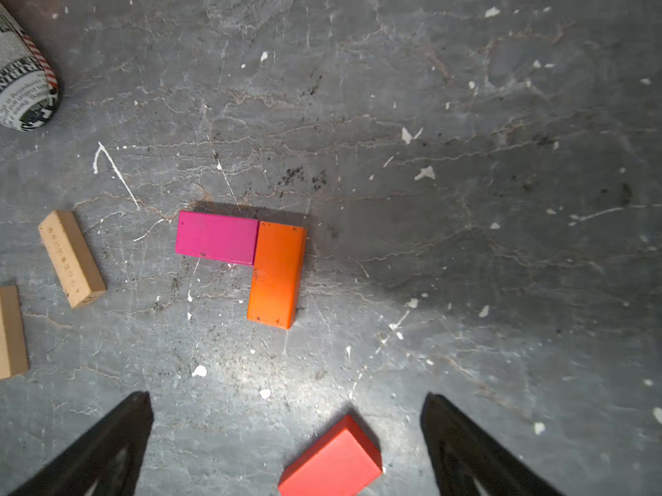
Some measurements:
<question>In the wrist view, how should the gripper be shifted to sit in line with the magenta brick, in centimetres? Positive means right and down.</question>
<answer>(-5.4, -0.9)</answer>
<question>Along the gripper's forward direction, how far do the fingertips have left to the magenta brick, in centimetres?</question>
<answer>10.8</answer>
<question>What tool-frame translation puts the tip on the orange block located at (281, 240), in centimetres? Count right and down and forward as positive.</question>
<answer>(-0.7, -1.3, +9.6)</answer>
